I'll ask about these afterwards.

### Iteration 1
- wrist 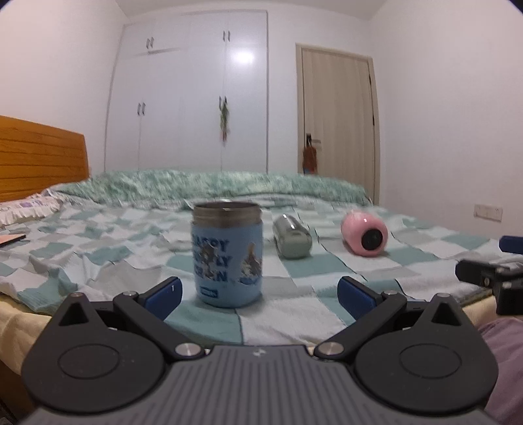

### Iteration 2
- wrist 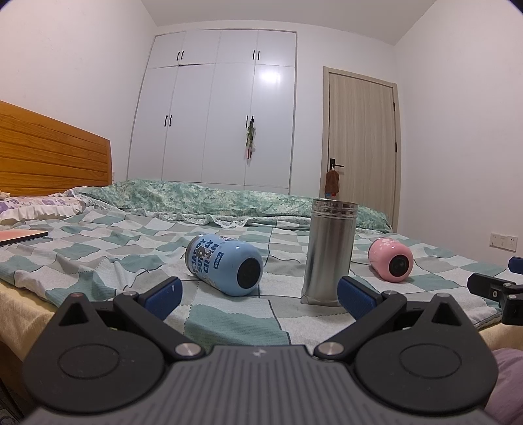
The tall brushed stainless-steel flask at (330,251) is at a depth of 0.30 m.
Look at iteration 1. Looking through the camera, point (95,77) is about 1.72 m away.
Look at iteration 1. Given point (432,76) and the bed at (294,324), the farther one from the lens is point (432,76).
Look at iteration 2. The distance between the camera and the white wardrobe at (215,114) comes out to 2.30 m.
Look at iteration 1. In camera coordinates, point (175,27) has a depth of 2.00 m.
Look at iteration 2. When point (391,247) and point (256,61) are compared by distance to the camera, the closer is point (391,247).
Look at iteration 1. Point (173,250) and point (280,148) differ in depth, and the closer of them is point (173,250).
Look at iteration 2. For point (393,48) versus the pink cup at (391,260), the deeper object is point (393,48).
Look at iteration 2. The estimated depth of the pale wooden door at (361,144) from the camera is 2.33 m.
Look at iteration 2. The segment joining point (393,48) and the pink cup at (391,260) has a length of 3.23 m.
